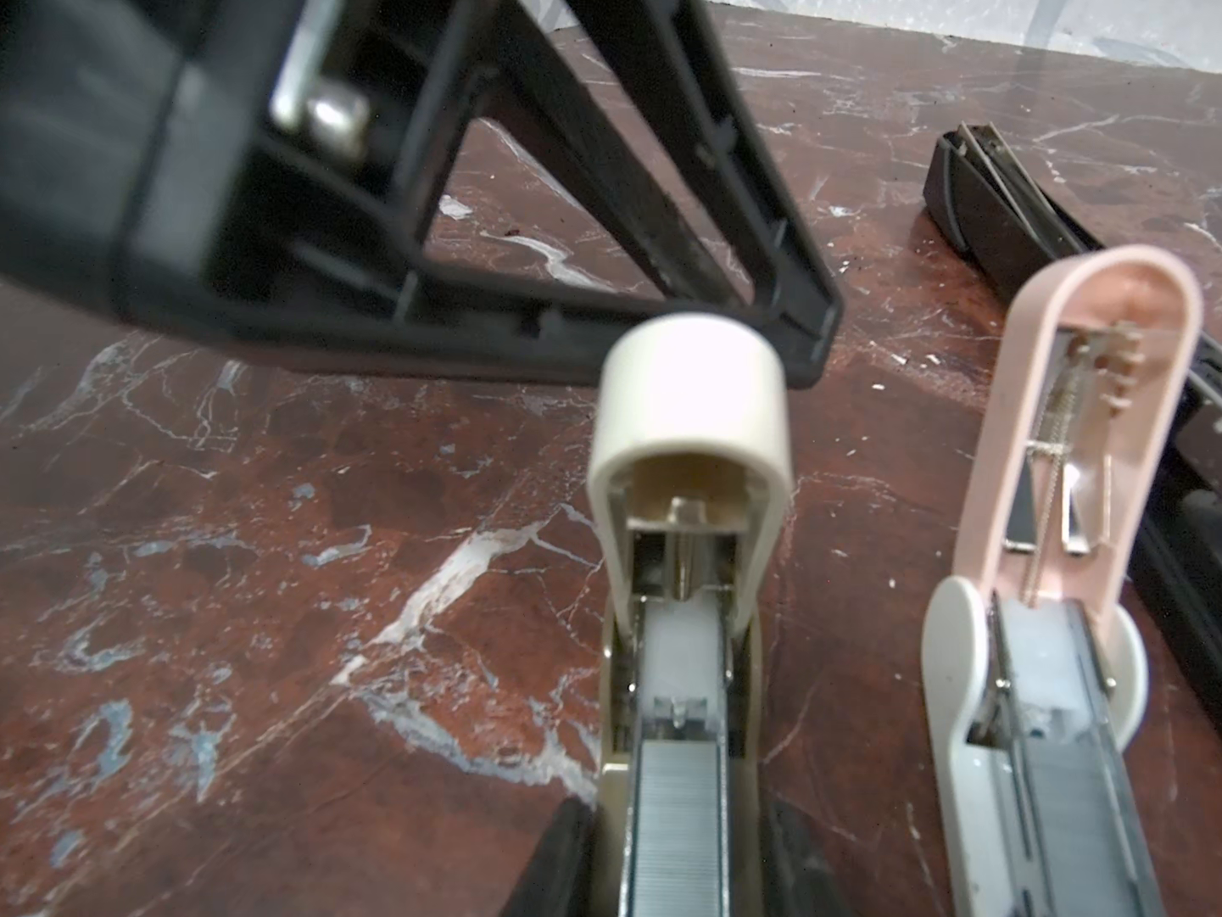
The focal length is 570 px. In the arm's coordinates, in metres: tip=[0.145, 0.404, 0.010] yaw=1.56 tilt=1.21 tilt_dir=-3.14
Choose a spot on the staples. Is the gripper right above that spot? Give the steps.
Staples: at (679, 831)
Going straight down, the gripper lands at: (662, 841)
Error right in the image: about 0.003 m
Error up in the image: about -0.007 m
Image right, in the arm's axes = (cos(yaw), sin(yaw)) = (cos(1.56), sin(1.56)) = (0.011, 1.000)
Image up, in the arm's axes = (-sin(yaw), cos(yaw)) = (-1.000, 0.011)
Move = error right * image right + error up * image up = 0.003 * (0.011, 1.000) + (-0.007) * (-1.000, 0.011) = (0.007, 0.003) m
Target = tip + move = (0.145, 0.404) + (0.007, 0.003) = (0.152, 0.407) m
Distance to move = sqrt(0.007^2 + 0.003^2) = 0.008 m
Lined up (within 0.02 m)? 0.008 < 0.02, so yes
